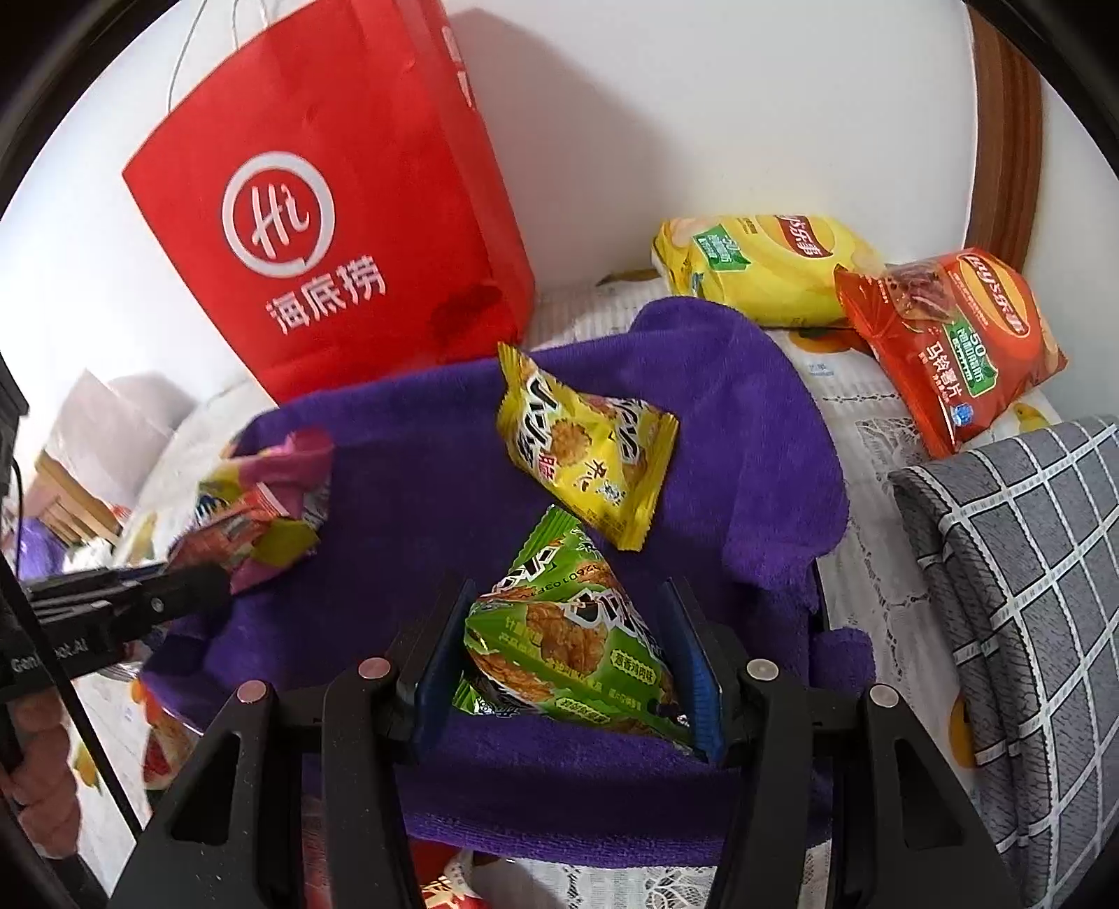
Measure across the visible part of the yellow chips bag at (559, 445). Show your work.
True size ≈ 7.8 cm
Edges: (497, 419), (660, 487)
Size in the image = sqrt((660 - 497)^2 + (487 - 419)^2) = 177 px
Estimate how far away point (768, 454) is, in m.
0.15
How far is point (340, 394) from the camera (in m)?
0.24
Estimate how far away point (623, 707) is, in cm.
8.1
